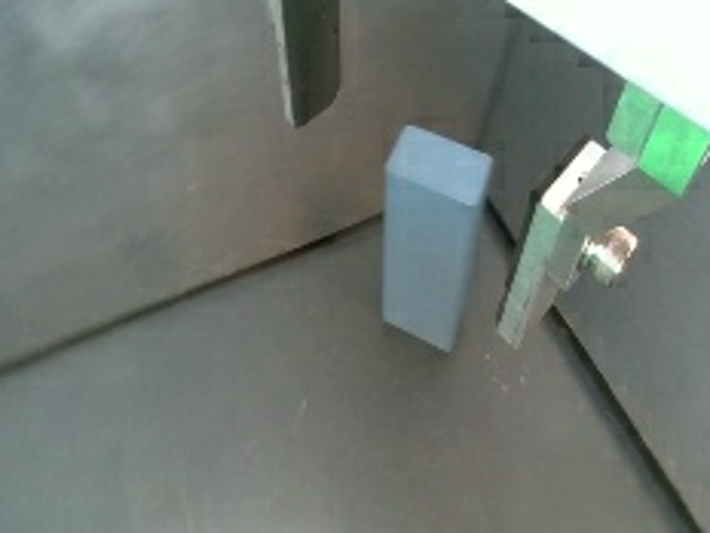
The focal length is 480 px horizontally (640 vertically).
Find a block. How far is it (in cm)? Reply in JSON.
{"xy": [436, 185], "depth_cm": 24.4}
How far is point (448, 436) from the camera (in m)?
0.288
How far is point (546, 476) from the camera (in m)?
0.277
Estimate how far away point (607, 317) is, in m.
0.299
